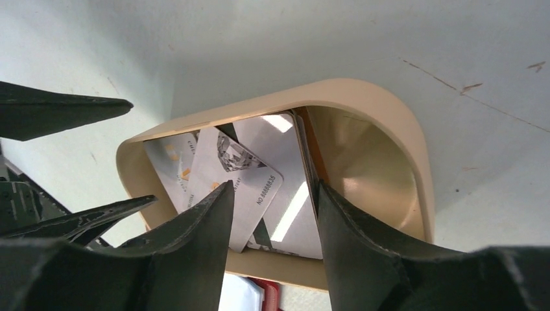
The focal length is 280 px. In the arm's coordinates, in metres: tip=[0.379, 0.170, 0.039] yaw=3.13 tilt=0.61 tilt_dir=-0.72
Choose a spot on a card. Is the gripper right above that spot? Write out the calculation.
Card: at (224, 162)
Going straight down, the gripper lands at: (274, 187)
Offset right in the image ≈ -0.030 m
Offset up in the image ≈ 0.008 m
Image right, in the arm's axes = (cos(yaw), sin(yaw)) = (cos(3.13), sin(3.13)) = (-1.000, 0.012)
Image up, in the arm's axes = (-sin(yaw), cos(yaw)) = (-0.012, -1.000)
Move = offset right × image right + offset up × image up = -0.030 × (-1.000, 0.012) + 0.008 × (-0.012, -1.000) = (0.030, -0.008) m
Target = tip + move = (0.379, 0.170) + (0.030, -0.008) = (0.409, 0.162) m
Length of the move = √(0.030² + (-0.008)²) = 0.031 m
Lined up (within 0.02 m)? 0.031 ≥ 0.02, so no
